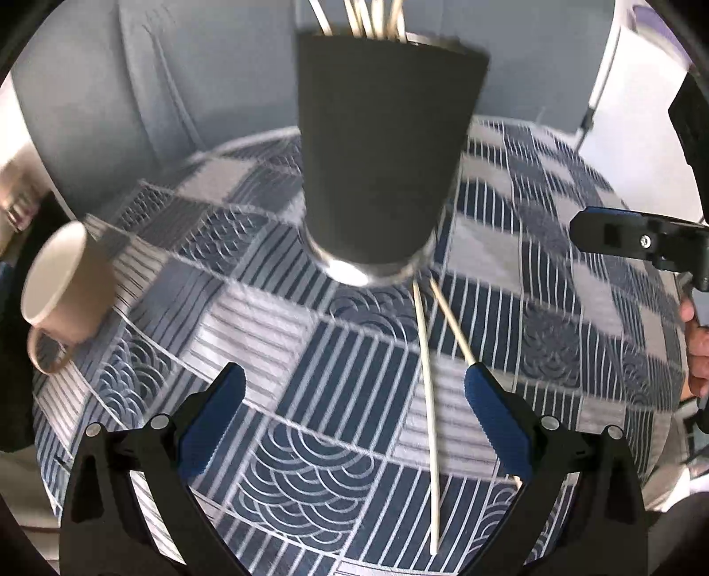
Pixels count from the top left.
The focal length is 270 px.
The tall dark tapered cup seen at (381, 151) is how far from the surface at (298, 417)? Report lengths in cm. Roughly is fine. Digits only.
15
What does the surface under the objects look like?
It is a table covered with a dark blue and white patchwork-patterned cloth of stripes and wave shapes.
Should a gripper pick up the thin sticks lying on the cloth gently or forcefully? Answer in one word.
Gently
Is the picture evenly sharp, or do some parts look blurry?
Some parts look blurry, especially towards the edges.
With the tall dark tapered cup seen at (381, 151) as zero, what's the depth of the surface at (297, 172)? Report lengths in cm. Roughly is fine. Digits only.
15
